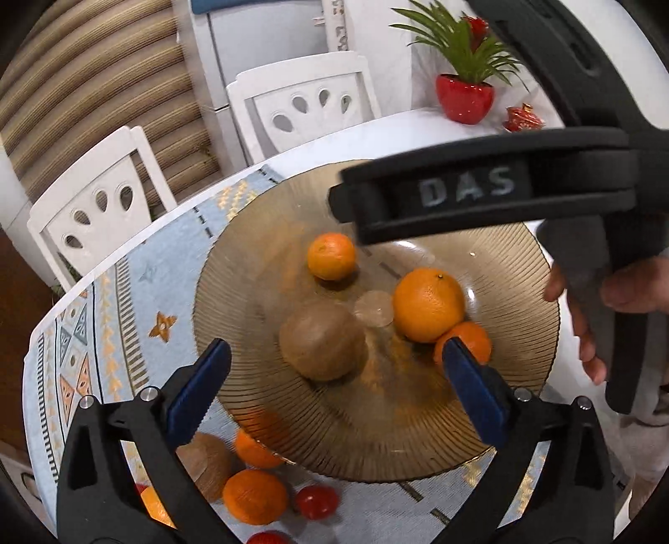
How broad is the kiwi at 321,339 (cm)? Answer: I'd estimate 5.4 cm.
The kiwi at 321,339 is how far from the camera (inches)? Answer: About 6.4 in from the camera.
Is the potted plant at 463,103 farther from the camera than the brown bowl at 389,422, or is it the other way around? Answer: The potted plant is farther.
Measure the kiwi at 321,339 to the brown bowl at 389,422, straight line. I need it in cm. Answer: Roughly 8.4 cm in a straight line.
